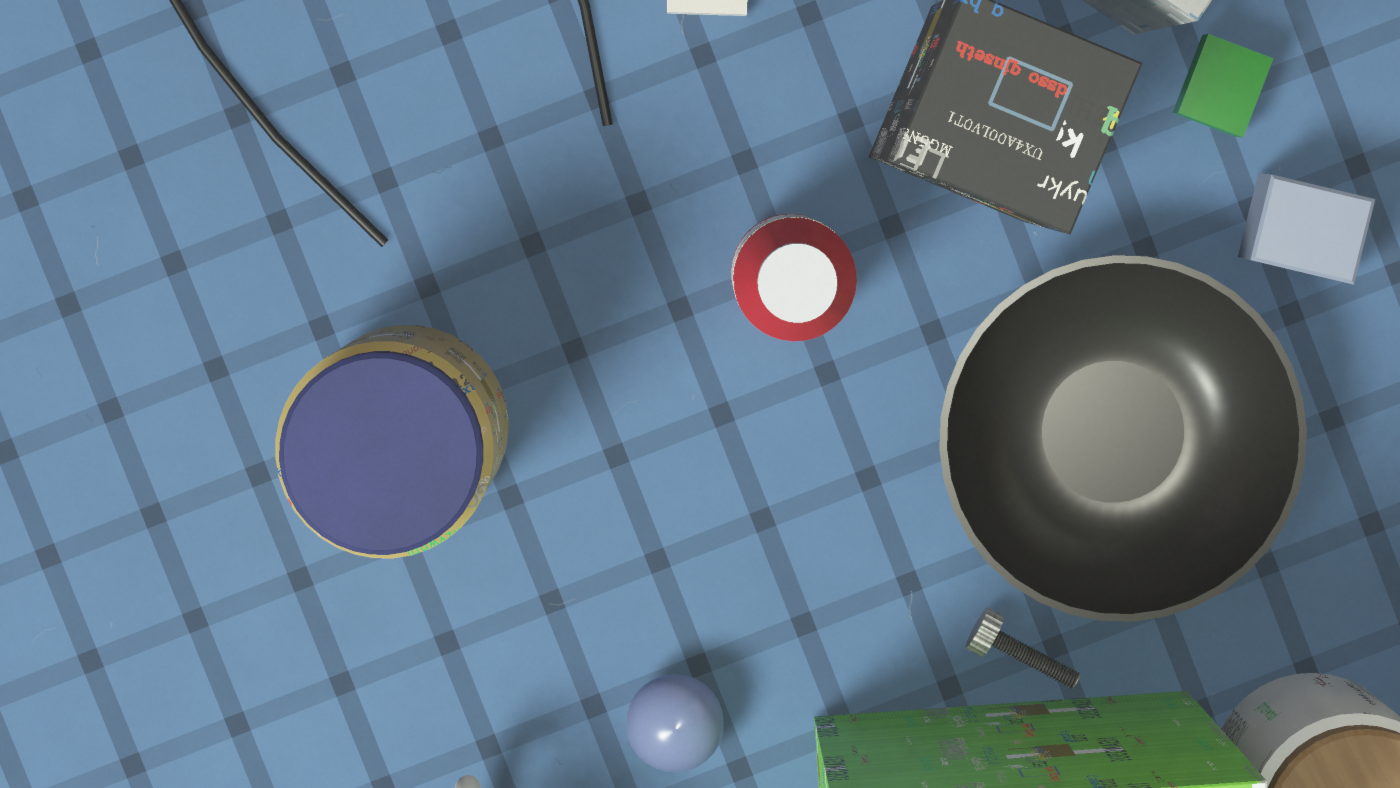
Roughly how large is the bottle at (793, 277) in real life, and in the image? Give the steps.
Physical size: about 5.0 cm
Edge pixels: (747, 232), (838, 322)
Apparent size = sqrt((838 - 747)^2 + (322 - 232)^2) = 128 px
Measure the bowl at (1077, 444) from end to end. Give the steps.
Physical size: about 14.6 cm
Edge pixels: (942, 464), (1304, 412)
Apparent size = sqrt((1304 - 942)^2 + (464 - 412)^2) = 366 px
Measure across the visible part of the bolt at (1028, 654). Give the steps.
Physical size: about 4.9 cm
Edge pixels: (974, 626), (1077, 681)
Apparent size = sqrt((1077 - 974)^2 + (681 - 626)^2) = 117 px
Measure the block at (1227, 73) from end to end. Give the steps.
Physical size: about 3.4 cm
Edge pixels: (1207, 125), (1238, 45)
Apparent size = sqrt((1238 - 1207)^2 + (125 - 45)^2) = 86 px
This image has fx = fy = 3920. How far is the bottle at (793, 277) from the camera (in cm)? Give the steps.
Distance = focal length * physical size / apparent size = 3920 * 5.0 / 128 = 153.1 cm
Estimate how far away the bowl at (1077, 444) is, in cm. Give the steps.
Distance = focal length * physical size / apparent size = 3920 * 14.6 / 366 = 156.4 cm
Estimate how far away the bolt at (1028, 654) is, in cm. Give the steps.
Distance = focal length * physical size / apparent size = 3920 * 4.9 / 117 = 164.2 cm
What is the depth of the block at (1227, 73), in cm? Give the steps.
Distance = focal length * physical size / apparent size = 3920 * 3.4 / 86 = 155.0 cm
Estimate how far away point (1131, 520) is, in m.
1.608
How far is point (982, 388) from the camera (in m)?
1.591
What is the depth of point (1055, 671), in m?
1.604
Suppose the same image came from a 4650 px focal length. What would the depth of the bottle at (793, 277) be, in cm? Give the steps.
Distance = focal length * physical size / apparent size = 4650 * 5.0 / 128 = 181.6 cm
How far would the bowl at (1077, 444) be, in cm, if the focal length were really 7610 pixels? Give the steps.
Distance = focal length * physical size / apparent size = 7610 * 14.6 / 366 = 303.6 cm
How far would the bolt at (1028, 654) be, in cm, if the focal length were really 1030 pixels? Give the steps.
Distance = focal length * physical size / apparent size = 1030 * 4.9 / 117 = 43.1 cm
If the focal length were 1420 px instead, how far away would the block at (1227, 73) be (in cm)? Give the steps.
Distance = focal length * physical size / apparent size = 1420 * 3.4 / 86 = 56.1 cm
